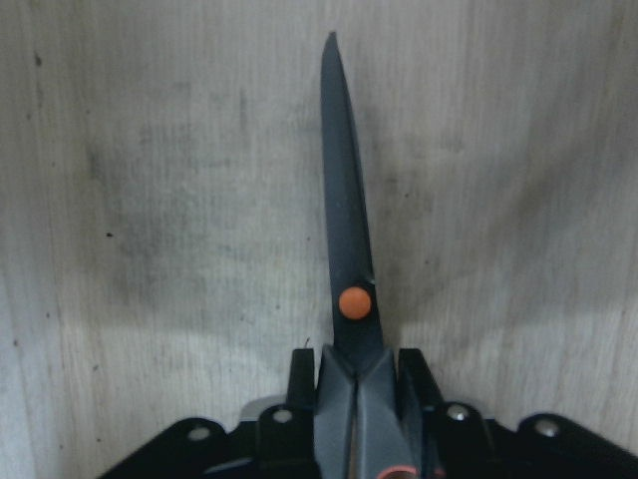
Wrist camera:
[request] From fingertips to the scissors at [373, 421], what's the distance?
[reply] 2.3 cm
